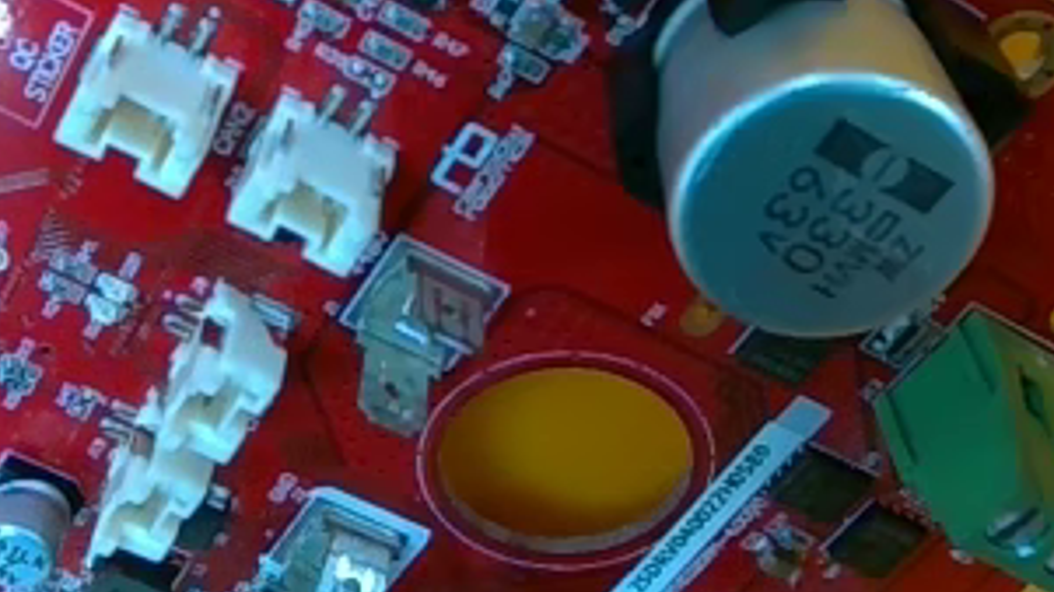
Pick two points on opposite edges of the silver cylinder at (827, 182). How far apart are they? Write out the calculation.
Actual size ≈ 2.0 cm
Opposite edges: (802, 6), (850, 336)
Size in the image = sqrt((850 - 802)^2 + (336 - 6)^2) = 333 px
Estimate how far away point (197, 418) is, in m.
0.092
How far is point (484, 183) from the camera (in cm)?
9.1
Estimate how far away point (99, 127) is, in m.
0.086
